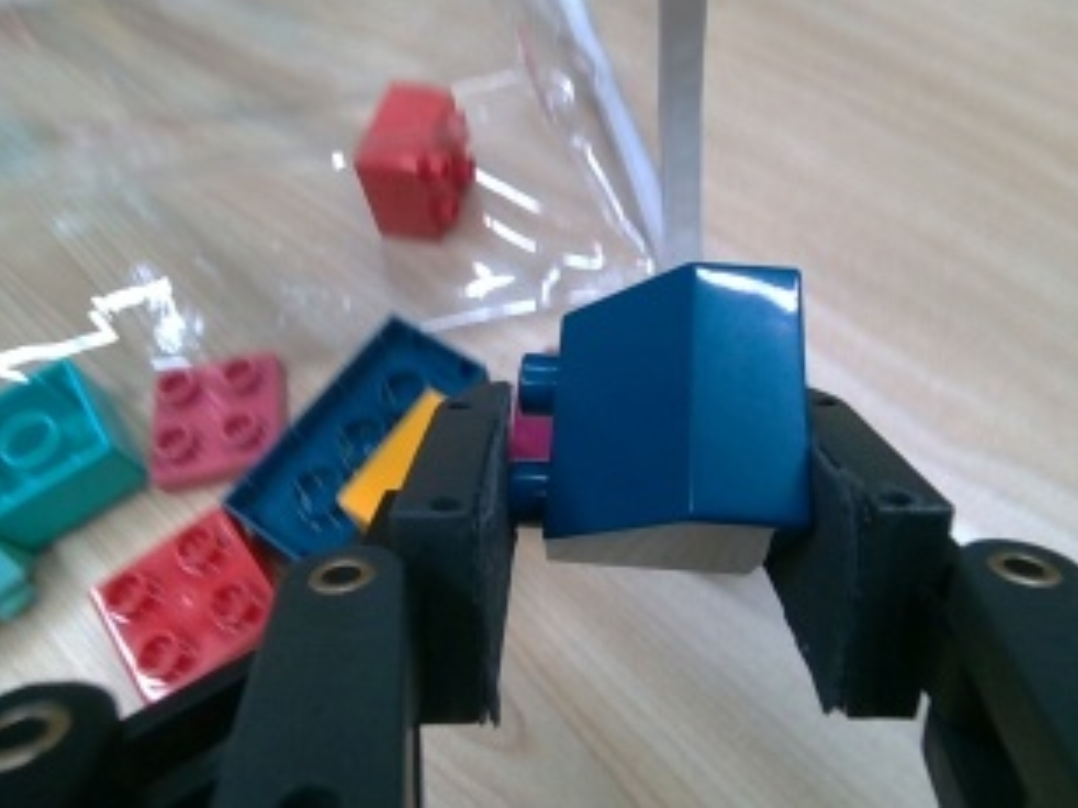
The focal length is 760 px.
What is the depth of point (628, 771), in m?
0.158
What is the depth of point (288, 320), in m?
0.216
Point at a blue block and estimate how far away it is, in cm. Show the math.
Pixel: (285, 498)
Endpoints: (268, 541), (445, 348)
Size in the image = √((445 − 268)² + (541 − 348)²) = 262 px
Real size ≈ 6.3 cm
Distance from the camera = focal length × real size / size in the image = 760 × 6.3 / 262 = 18.3 cm
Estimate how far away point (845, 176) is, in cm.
23.8
